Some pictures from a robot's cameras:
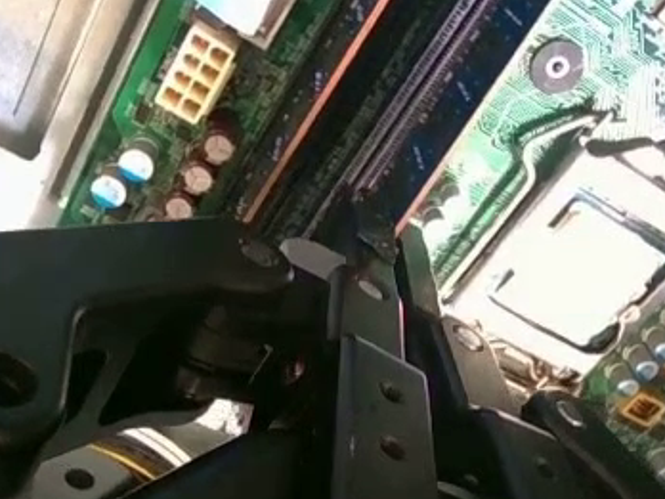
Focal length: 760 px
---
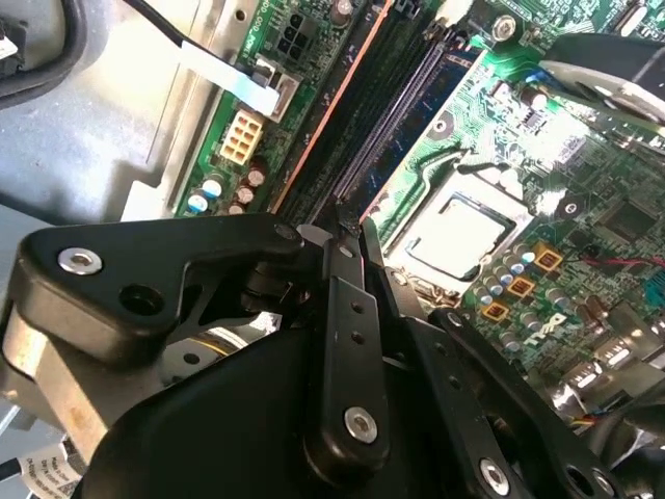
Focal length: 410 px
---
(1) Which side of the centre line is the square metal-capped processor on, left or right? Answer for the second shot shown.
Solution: right
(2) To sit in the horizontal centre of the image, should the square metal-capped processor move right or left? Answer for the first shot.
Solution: left
